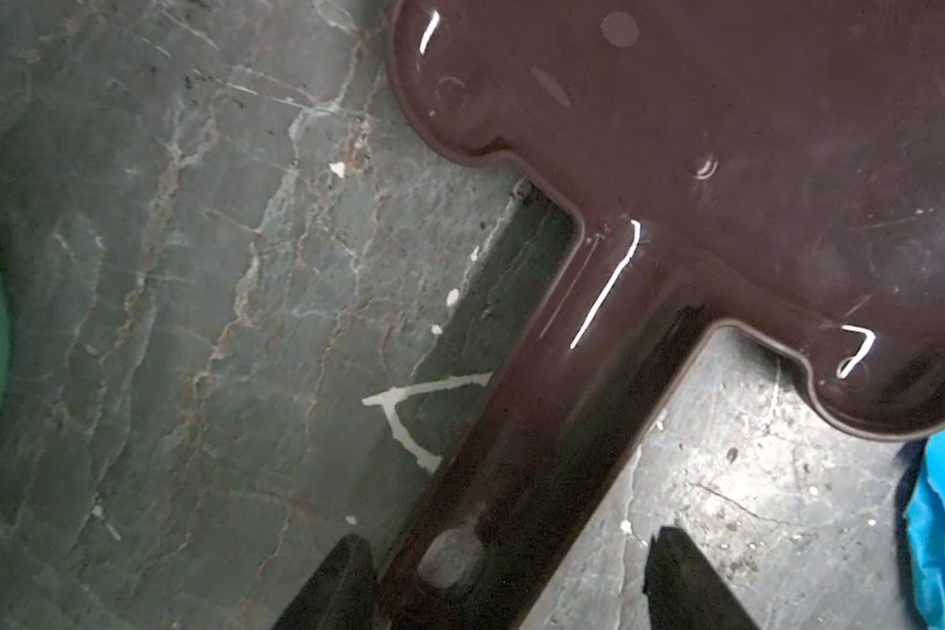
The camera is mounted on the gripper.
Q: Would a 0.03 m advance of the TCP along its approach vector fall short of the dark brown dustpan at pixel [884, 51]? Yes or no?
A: yes
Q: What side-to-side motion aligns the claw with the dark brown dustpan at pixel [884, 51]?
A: right by 0.077 m
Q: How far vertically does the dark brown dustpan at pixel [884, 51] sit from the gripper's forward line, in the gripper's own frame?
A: up by 0.072 m
